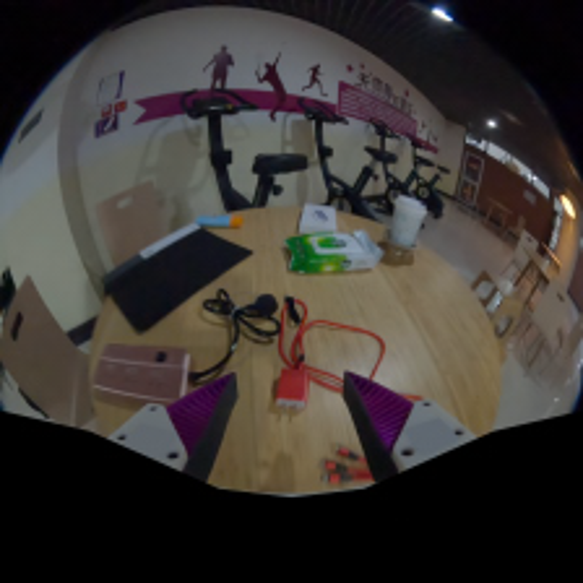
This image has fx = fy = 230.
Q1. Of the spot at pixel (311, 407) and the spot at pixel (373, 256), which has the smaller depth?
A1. The spot at pixel (311, 407).

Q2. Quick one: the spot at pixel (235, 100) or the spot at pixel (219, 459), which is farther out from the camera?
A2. The spot at pixel (235, 100).

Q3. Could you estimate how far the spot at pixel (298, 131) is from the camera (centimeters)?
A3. 193.0 cm.

